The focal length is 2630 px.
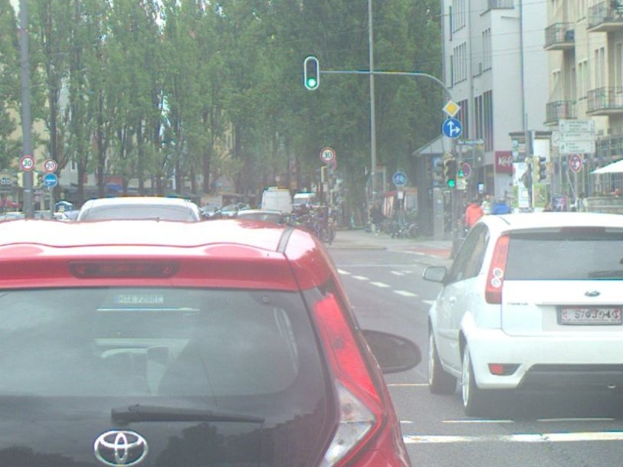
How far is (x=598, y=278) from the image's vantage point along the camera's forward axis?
703 inches

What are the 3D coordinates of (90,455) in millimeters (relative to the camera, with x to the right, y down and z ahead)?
(-549, 547, 6506)

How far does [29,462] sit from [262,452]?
1.94 ft

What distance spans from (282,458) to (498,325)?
11779 mm

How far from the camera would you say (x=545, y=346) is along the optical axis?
17.9 m

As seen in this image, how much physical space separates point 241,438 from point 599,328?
37.6 ft

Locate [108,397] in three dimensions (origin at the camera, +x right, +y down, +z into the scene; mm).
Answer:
(-506, 407, 6534)

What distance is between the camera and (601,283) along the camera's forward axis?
17.9 metres

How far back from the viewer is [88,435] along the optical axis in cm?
653

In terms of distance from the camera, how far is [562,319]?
58.8ft

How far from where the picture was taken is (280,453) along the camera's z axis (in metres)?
6.50

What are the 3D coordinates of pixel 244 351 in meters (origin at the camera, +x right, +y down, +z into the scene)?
(-0.17, 0.29, 6.48)

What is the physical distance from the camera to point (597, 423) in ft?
60.1

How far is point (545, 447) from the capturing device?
53.3ft

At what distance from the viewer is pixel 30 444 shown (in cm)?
646
